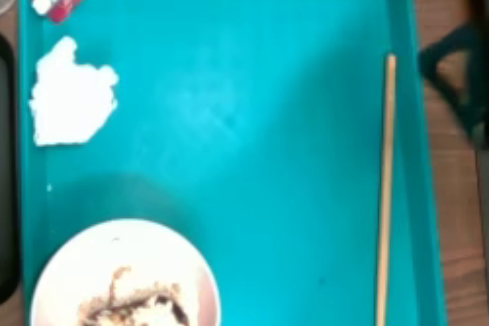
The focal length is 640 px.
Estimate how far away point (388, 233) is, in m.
0.49
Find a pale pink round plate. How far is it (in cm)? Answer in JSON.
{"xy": [133, 244], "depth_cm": 43.4}
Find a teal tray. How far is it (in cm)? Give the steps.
Position in the image: (247, 18)
Opposite edges: (20, 146), (424, 124)
Size in the image = sqrt((424 - 20)^2 + (146 - 124)^2) = 405 px
Physical size ≈ 30.5 cm
Distance from the camera = focal length * physical size / size in the image = 640 * 30.5 / 405 = 48.2 cm
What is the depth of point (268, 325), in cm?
46.5
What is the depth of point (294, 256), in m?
0.48
